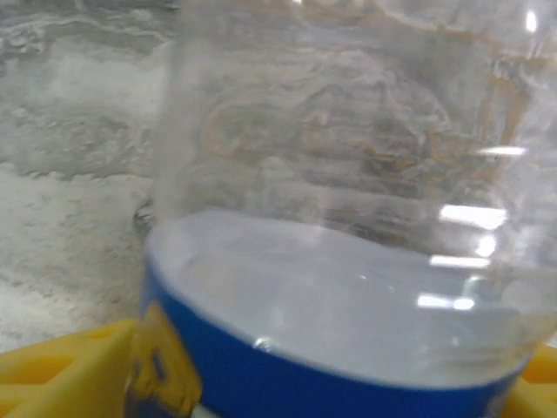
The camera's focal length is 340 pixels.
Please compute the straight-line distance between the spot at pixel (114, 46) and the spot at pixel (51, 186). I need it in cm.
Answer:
3.8 cm.
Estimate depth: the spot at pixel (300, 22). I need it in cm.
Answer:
7.7 cm.
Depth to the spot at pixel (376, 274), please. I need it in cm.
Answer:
8.7 cm.
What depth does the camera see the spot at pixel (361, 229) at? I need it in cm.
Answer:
9.0 cm.
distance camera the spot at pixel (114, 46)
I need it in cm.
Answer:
7.7 cm.
